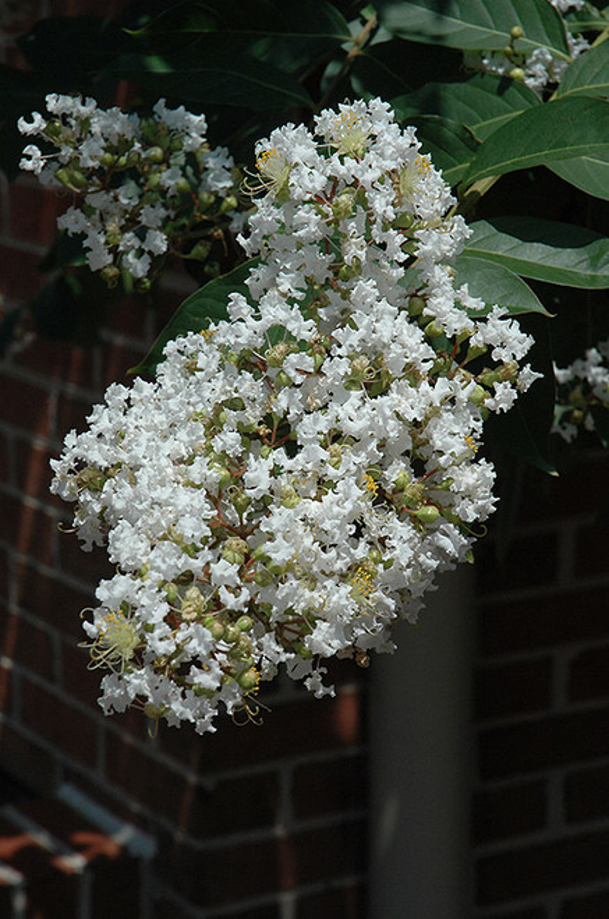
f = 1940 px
depth of the crape myrtle panicle at (297, 434) - 71.9 cm
the crape myrtle panicle at (297, 434) longest dimension - 23.0 cm
